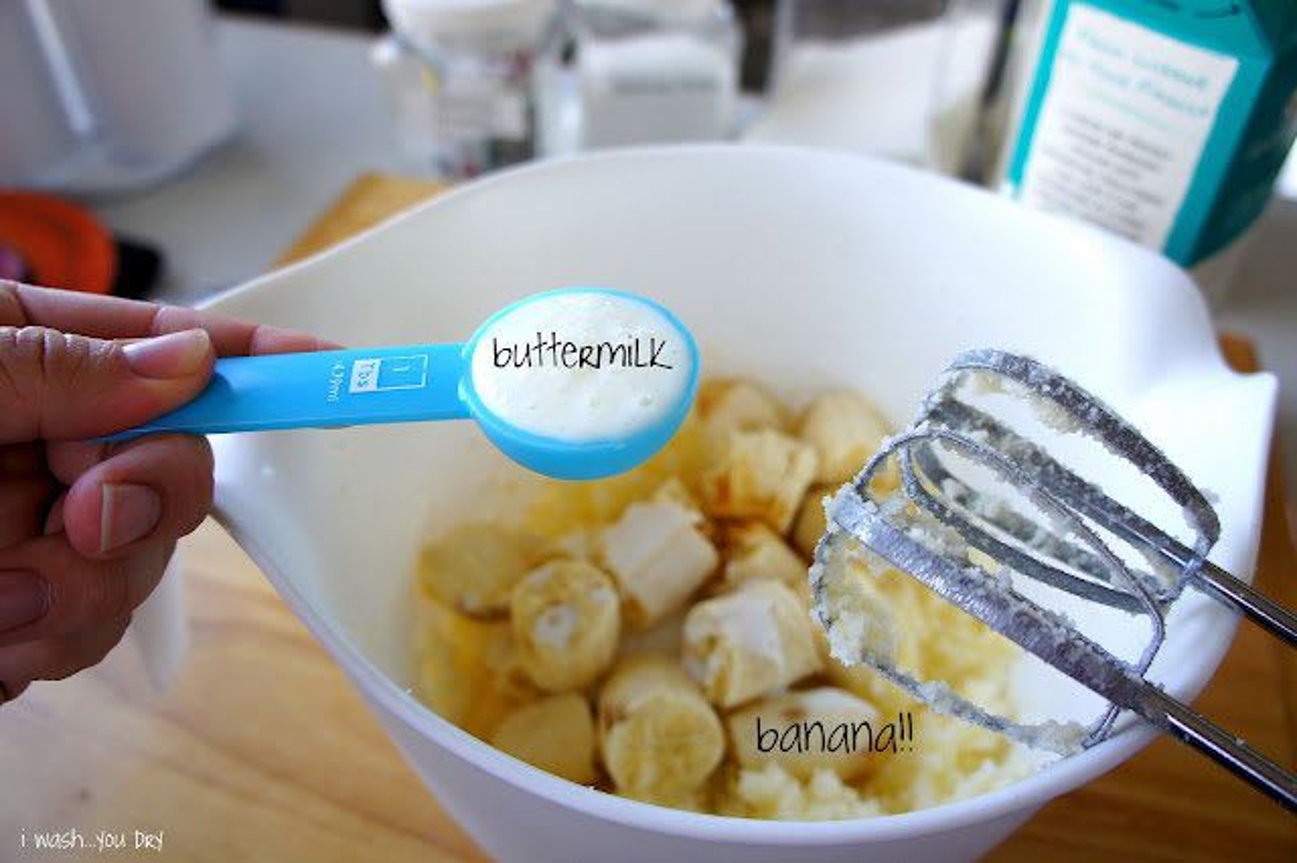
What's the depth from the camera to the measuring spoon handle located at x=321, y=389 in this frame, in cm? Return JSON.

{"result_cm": 23.6}

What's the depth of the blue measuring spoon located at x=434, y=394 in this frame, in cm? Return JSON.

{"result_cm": 24.0}

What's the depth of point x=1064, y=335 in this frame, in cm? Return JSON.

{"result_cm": 29.4}

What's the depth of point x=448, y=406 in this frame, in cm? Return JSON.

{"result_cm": 24.0}

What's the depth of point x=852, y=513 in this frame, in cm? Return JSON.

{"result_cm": 22.1}

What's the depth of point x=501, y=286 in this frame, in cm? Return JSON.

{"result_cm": 31.6}

